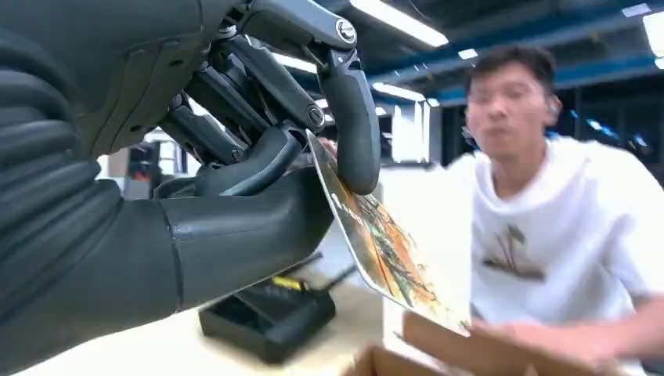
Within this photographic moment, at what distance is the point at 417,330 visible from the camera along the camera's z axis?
265 millimetres

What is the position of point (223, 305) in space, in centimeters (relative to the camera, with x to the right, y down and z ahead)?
(-17.7, 17.0, 51.1)

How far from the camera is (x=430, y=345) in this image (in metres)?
0.26

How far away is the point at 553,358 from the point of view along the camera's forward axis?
207 millimetres

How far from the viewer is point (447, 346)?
24.6 cm

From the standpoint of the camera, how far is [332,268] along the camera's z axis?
67.5 cm

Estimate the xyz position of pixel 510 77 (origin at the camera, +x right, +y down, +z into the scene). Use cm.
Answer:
(31.4, -21.4, 61.9)

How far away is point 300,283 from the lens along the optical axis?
1.785 feet

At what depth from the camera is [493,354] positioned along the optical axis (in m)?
0.22

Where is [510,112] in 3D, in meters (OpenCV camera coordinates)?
(0.321, -0.153, 0.630)

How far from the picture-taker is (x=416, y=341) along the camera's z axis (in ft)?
0.87

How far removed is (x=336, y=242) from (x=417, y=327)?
0.45 m

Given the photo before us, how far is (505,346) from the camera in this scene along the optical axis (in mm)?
220
